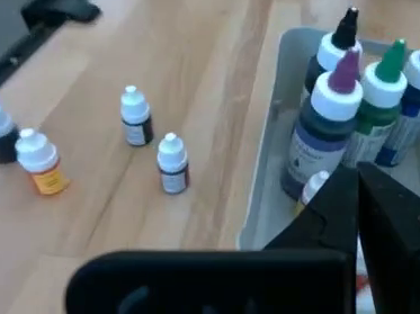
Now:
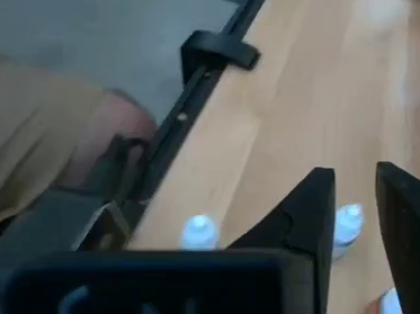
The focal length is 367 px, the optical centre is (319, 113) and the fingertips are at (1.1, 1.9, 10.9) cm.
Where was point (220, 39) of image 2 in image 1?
[60, 1]
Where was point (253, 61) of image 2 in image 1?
[93, 16]
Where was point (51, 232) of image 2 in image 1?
out of view
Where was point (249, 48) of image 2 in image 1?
[91, 7]
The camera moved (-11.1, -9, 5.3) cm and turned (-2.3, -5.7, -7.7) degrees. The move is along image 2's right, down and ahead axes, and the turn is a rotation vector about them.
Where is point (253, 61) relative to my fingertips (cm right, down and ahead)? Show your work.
In image 1: (93, 16)
Lens distortion: small
Corrected for the turn = (93, 16) rotated by (2.3, 5.7, 7.7) degrees = (153, -20)
Shift in x = 153 - 253 = -100 px
Pixels from centre = 153 - 319 = -166 px
Depth = (focal length × move right - pixels from centre × move ahead) / shift = (367 × (-11.1) - (-166) × 5.3) / (-100) = (-4073.7 - (-879.8)) / (-100) = -3193.9 / (-100) = 31.9 cm
Right of the camera = (x - centre x) × depth / focal length = (253 - 319) × 31.9 / 367 = -5.7 cm
Down from the camera = (y - centre y) × depth / focal length = (61 - 113) × 31.9 / 367 = -4.5 cm
Offset = (right, down, depth) - fingertips = (-5.7, -4.5, 31.9) - (1.1, 1.9, 10.9) = (-6.8, -6.4, 21.0) cm
Is that point where the fingertips would close? no
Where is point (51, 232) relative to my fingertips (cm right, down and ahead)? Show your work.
In image 1: out of view, so can't triangulate
Depth ≈ 14.5 cm
Right of the camera ≈ -10.8 cm
Down from the camera ≈ 4.8 cm
Offset = (right, down, depth) - fingertips = (-10.8, 4.8, 14.5) - (1.1, 1.9, 10.9) = (-11.9, 2.9, 3.6) cm
Is that point where the fingertips would close? no
